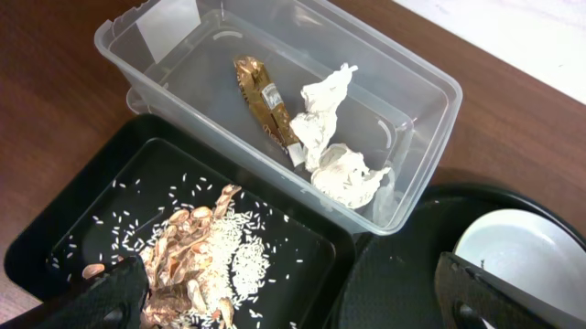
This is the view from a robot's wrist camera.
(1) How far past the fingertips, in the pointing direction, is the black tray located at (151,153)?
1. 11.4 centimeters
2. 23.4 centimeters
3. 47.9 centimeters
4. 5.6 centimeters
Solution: 2
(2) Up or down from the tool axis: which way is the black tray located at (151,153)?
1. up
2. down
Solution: 2
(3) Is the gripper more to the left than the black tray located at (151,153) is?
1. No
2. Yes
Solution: 1
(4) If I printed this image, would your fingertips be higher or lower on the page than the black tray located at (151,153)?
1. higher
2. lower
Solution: 2
